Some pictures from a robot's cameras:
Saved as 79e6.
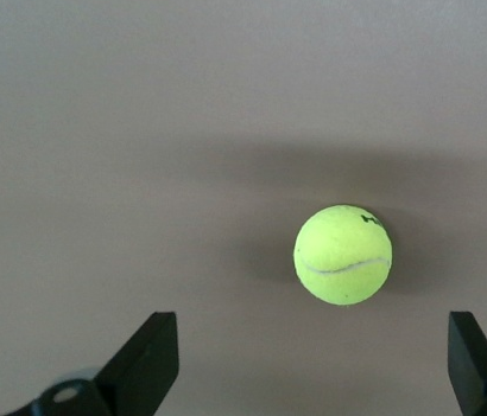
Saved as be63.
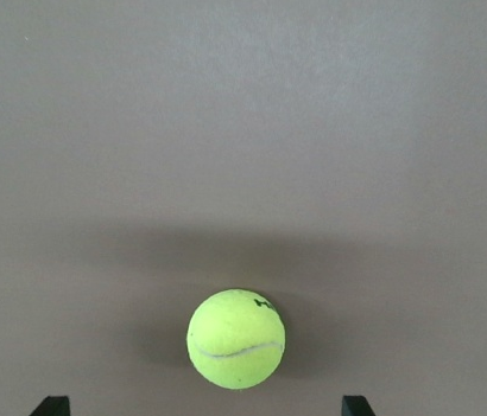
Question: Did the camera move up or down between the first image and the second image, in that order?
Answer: up

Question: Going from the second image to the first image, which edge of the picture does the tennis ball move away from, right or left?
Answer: left

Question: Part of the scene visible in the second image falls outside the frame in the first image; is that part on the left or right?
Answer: right

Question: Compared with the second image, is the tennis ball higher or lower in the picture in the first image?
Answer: higher

